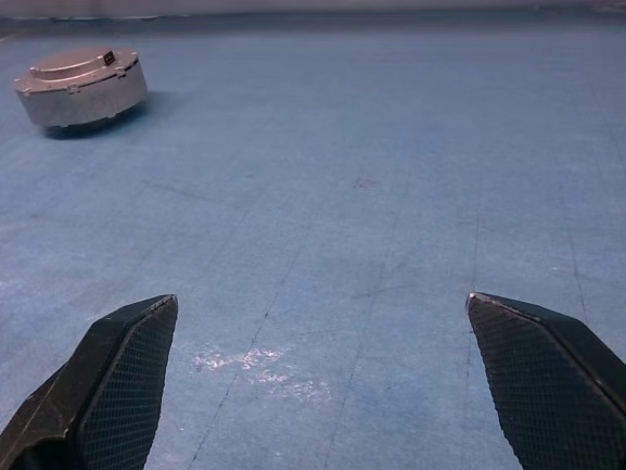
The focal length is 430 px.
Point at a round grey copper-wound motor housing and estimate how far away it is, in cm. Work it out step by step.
Pixel: (81, 86)
Endpoints: (22, 101), (141, 71)
Apparent span = sqrt((141 - 22)**2 + (101 - 71)**2) = 123 px
Actual span ~ 9.4 cm
Depth = focal length * actual span / apparent span = 430 * 9.4 / 123 = 32.9 cm
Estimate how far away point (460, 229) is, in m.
0.21
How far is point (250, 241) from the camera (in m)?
0.22
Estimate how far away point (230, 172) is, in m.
0.28
